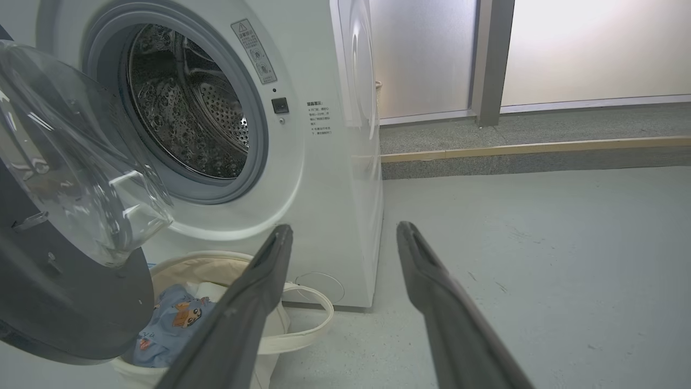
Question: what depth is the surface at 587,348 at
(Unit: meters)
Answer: 0.468

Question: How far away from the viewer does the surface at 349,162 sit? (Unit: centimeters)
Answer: 39.6

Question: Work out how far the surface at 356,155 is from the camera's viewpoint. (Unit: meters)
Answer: 0.426

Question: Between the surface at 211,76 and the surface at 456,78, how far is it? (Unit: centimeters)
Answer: 100.4

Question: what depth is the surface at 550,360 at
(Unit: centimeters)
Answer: 46.5

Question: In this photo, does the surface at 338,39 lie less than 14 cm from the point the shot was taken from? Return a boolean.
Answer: false

